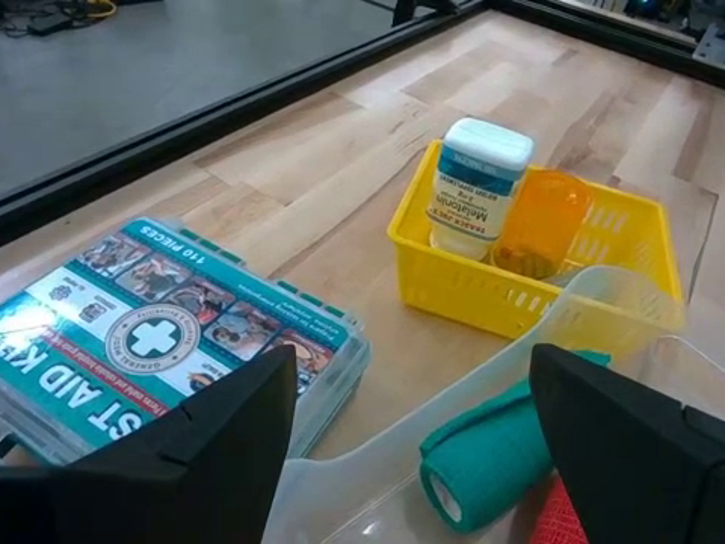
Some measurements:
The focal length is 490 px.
wrist view, how much up or down to line the jaws with the teal roll? Nudge it 8.2 cm down.
How far across, left or right, is the white bottle at column 487, row 151 from the jaws? Maybe 5.1 cm to the right.
Distance-wise, which is closer to the fingertips: the small yellow basket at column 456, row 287 or the orange bottle at column 547, row 212? Closest is the small yellow basket.
In this wrist-cam shot, is the teal roll on the left or the right side of the fingers? For the teal roll, it's right.
Should the gripper go up or down in the onboard camera view so it's aimed squarely at the white bottle at column 487, row 151? Needs to go up.
Checking: how far is the teal roll from my camera right now? The camera is 19.8 cm from the teal roll.
Along the approach vector, what's the offset from the TCP to the white bottle at column 487, row 151? I'd say 17.4 cm.
